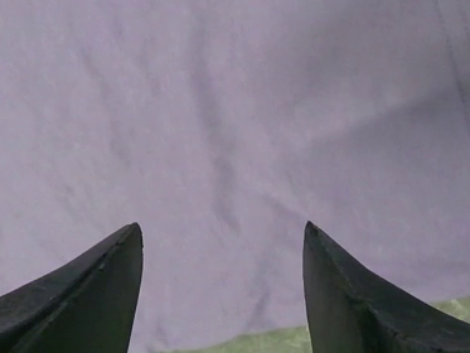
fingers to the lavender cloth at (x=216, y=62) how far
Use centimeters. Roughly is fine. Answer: 9 centimeters
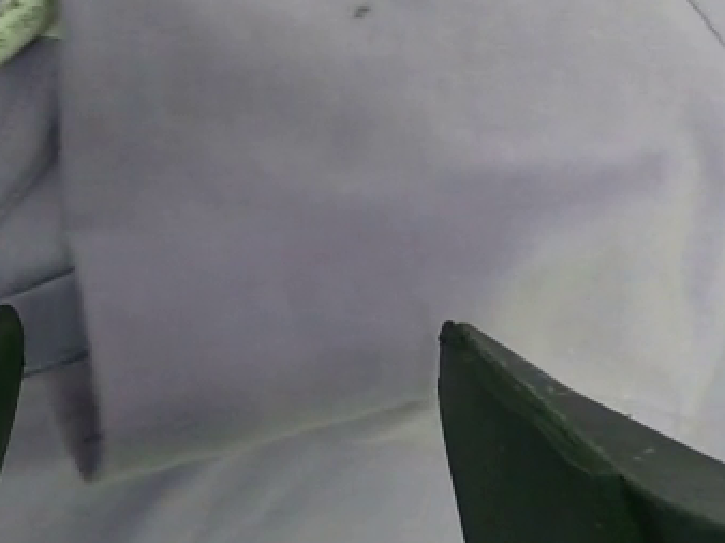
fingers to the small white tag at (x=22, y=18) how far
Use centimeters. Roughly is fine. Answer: 7 centimeters
